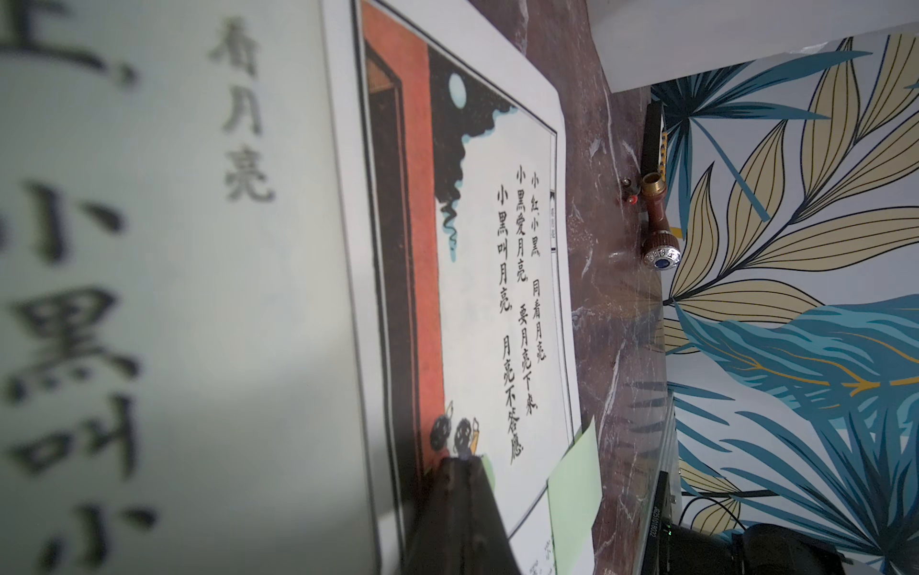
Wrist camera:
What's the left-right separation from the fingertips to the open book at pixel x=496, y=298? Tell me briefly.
1.5 cm right, more or less.
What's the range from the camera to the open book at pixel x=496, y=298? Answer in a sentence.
It's 12.4 cm away.
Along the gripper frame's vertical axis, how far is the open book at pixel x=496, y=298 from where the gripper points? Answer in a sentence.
That's 2.8 cm up, gripper frame.
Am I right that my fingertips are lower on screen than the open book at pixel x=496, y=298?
Yes.
